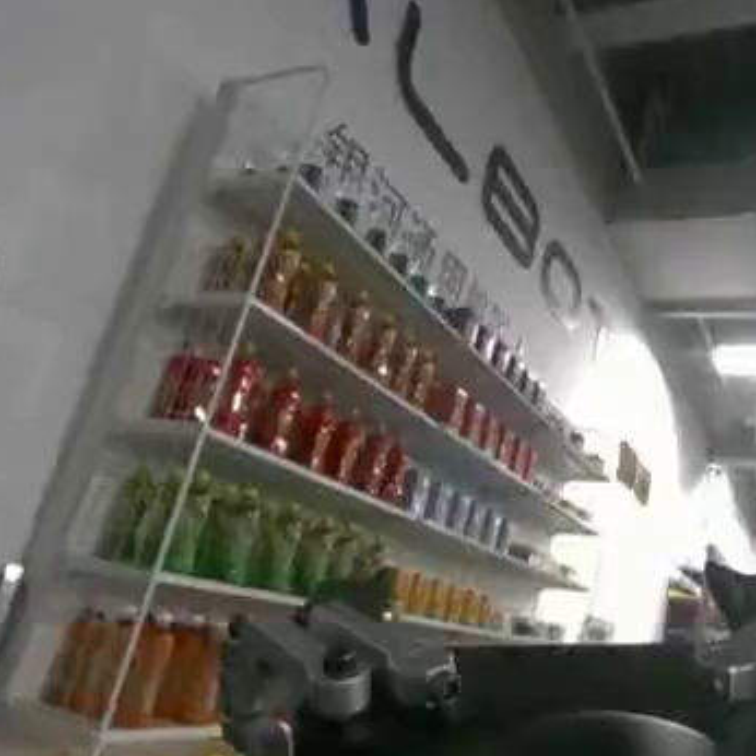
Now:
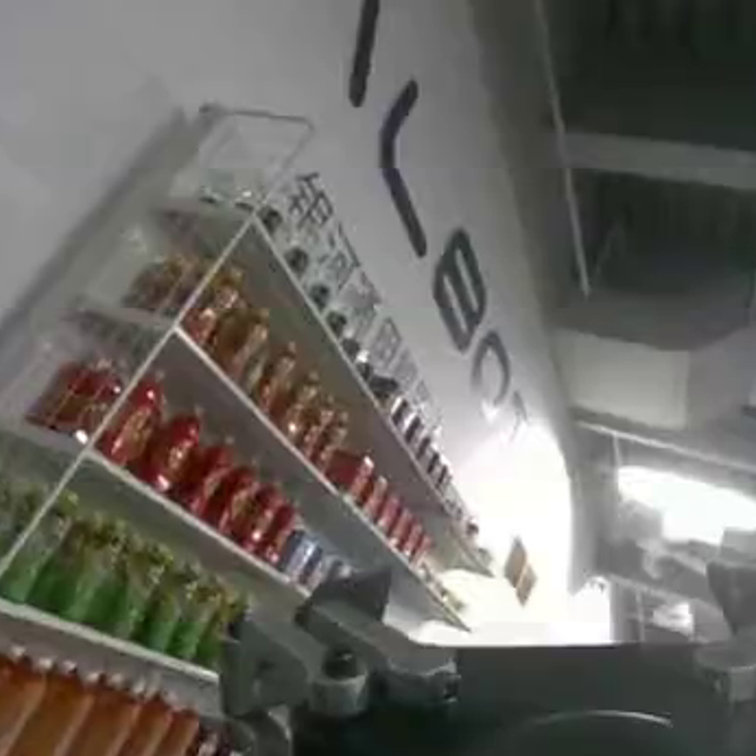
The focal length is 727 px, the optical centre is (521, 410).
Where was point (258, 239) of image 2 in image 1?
[305, 197]
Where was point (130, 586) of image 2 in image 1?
[276, 546]
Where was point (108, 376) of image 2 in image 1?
[206, 360]
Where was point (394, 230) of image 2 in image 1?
[432, 162]
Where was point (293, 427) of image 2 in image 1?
[384, 371]
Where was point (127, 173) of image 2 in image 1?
[170, 167]
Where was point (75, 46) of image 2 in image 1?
[89, 55]
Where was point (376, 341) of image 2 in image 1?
[442, 275]
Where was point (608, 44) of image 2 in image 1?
out of view
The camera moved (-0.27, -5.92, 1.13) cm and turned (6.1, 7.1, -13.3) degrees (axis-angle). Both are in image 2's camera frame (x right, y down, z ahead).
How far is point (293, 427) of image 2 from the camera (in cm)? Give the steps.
Match in image 1: (384, 371)
Lens distortion: small
Without the rotation = (384, 371) rotated by (-6.1, -7.1, 13.3) degrees = (293, 406)
Shift in y = 406 − 427 = -21 px
Pixels from centre = 406 − 410 = -4 px
Depth = (focal length × move down − pixels from centre × move ahead) ÷ shift = (727 × (-5.92) − (-4) × 1.13) ÷ (-21) = (-4303.84 − (-4.52)) ÷ (-21) = -4299.32 ÷ (-21) = 204.7 cm
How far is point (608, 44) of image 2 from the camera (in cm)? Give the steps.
Match in image 1: out of view, so can't triangulate
Depth by eye ≈ 409.4 cm
